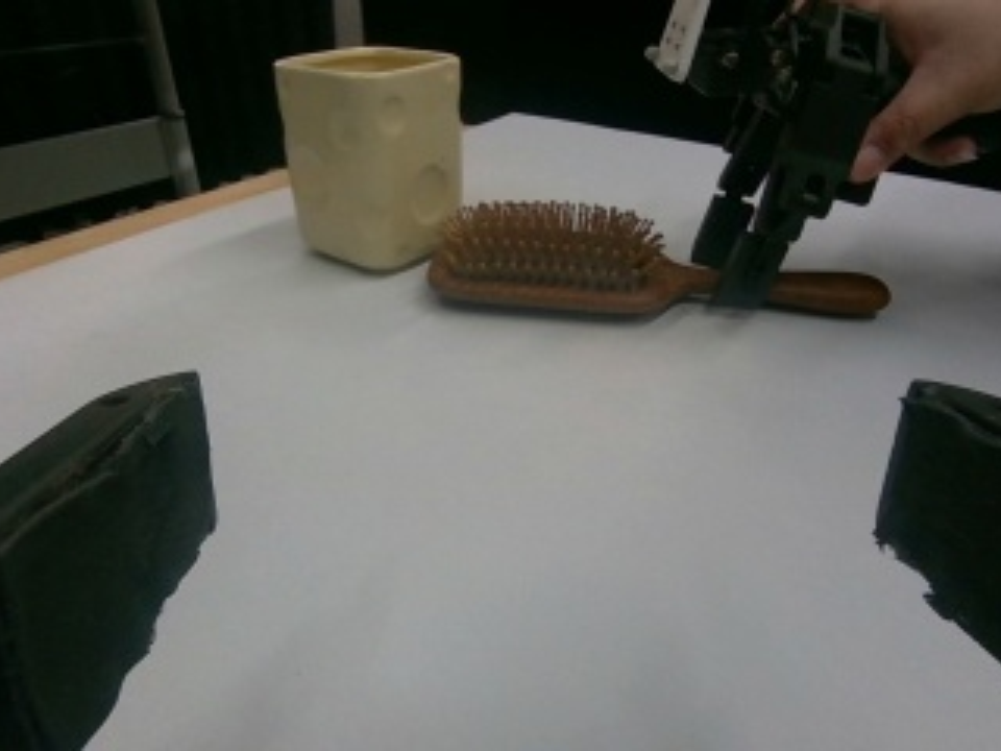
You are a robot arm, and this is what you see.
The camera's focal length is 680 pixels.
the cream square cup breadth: 9.8 cm
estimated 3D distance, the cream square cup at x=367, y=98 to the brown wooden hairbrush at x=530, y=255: 11.3 cm
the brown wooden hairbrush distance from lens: 34.2 cm
